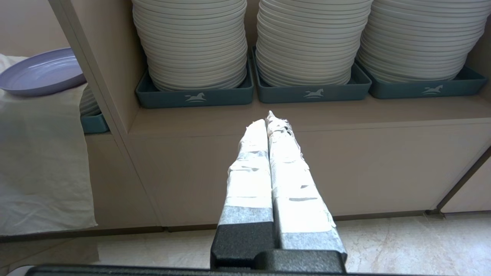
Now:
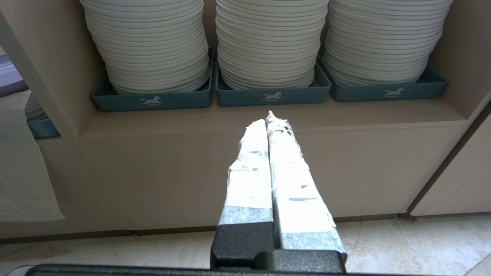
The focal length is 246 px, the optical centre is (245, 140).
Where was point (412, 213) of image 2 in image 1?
[441, 210]
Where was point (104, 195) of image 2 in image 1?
[143, 191]
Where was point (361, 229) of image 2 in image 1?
[390, 225]
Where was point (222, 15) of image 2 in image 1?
[266, 11]
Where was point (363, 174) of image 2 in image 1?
[398, 170]
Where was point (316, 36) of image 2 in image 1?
[358, 35]
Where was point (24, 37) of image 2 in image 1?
[88, 34]
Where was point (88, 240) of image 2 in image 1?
[120, 236]
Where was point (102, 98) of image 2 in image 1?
[147, 94]
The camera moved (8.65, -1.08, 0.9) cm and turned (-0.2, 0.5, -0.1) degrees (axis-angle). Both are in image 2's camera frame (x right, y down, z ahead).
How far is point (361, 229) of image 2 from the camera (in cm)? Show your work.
In image 1: (390, 225)
Lens distortion: small
With the camera's turn undone = (390, 225) rotated by (0.2, -0.5, 0.1) degrees = (387, 224)
Shift in x = 387 - 361 = 26 px
Pixels from centre = 387 - 245 = 142 px
Depth = (focal length * move right - pixels from centre * move ahead) / shift = (246 * 8.65 - 142 * 0.9) / 26 = (2127.9 - 127.8) / 26 = 2000.1 / 26 = 76.9 cm
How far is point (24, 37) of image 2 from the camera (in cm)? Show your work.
In image 1: (88, 34)
Lens distortion: small
With the camera's turn undone = (88, 34) rotated by (0.2, -0.5, 0.1) degrees = (85, 32)
Shift in x = 85 - 24 = 61 px
Pixels from centre = 85 - 245 = -160 px
Depth = (focal length * move right - pixels from centre * move ahead) / shift = (246 * 8.65 - (-160) * 0.9) / 61 = (2127.9 - (-144)) / 61 = 2271.9 / 61 = 37.2 cm
